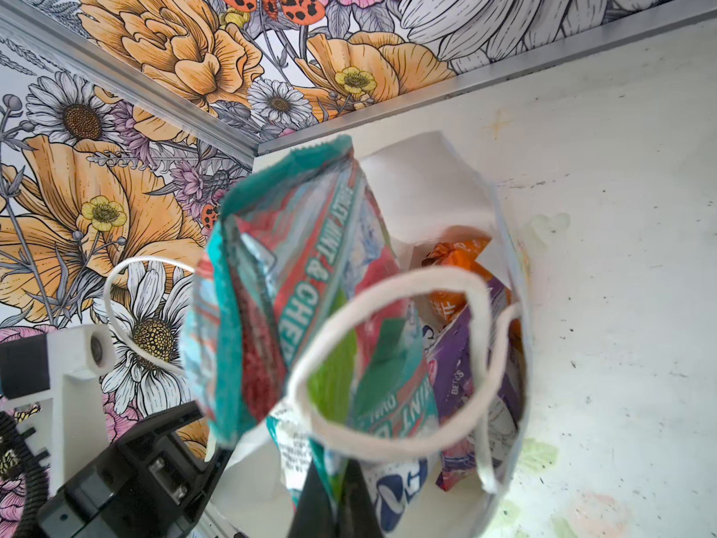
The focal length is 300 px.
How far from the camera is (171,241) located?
0.610 metres

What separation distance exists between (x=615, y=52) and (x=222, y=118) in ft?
2.103

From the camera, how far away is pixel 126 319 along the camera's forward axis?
1.796 feet

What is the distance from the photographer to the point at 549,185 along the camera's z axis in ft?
1.133

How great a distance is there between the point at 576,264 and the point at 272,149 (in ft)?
1.968

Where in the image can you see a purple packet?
(466,373)

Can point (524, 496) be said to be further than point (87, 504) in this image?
Yes

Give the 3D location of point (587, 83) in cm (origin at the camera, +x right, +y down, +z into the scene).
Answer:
(23.5, -17.9, 34.4)

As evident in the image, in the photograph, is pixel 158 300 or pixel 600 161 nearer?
pixel 600 161

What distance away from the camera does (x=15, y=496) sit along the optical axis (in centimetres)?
42.7

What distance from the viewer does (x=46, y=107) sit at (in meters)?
0.453

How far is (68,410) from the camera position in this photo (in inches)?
6.10

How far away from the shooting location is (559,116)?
0.352 m

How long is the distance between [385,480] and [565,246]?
0.322 meters

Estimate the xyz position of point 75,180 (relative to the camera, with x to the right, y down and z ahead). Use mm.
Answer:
(-484, -142, 484)

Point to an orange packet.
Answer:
(457, 261)

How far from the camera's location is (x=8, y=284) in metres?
0.421

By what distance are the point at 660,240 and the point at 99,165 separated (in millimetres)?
772
